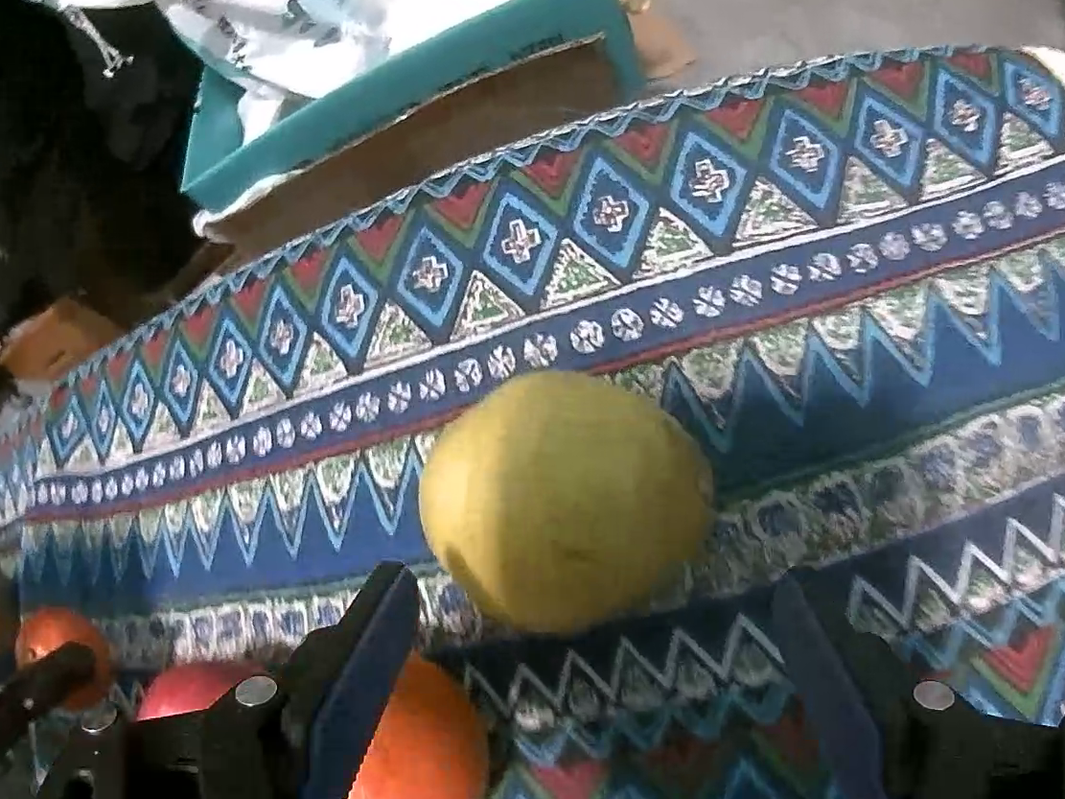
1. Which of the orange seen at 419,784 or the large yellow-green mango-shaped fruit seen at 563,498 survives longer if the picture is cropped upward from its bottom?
The large yellow-green mango-shaped fruit
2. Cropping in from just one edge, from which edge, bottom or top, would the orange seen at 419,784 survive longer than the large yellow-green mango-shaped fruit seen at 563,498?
Top
